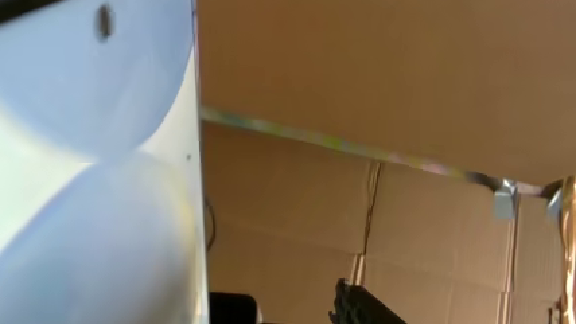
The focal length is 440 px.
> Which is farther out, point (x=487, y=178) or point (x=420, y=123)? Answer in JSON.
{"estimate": "point (x=487, y=178)"}
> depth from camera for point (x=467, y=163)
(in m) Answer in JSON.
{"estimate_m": 0.913}
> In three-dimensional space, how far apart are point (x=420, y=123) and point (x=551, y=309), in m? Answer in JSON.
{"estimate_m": 0.491}
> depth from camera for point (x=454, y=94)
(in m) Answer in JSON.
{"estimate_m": 0.673}
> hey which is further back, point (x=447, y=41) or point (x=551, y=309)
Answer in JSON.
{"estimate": "point (x=551, y=309)"}
